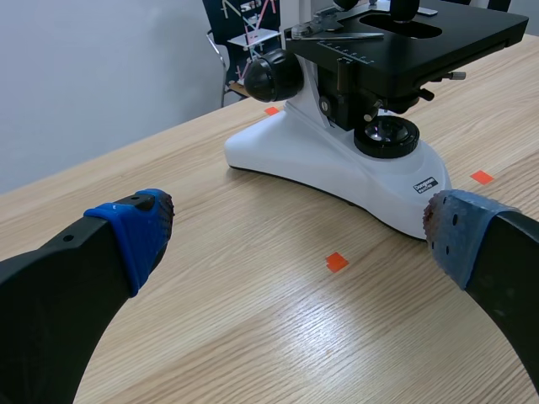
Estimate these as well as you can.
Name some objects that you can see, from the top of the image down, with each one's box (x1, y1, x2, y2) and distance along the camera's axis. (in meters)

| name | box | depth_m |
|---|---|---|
| white and black microscope | [225, 0, 527, 239] | 0.238 |
| black chair | [203, 0, 281, 106] | 1.218 |
| orange tape square | [471, 170, 494, 185] | 0.390 |
| orange tape square | [326, 252, 349, 274] | 0.334 |

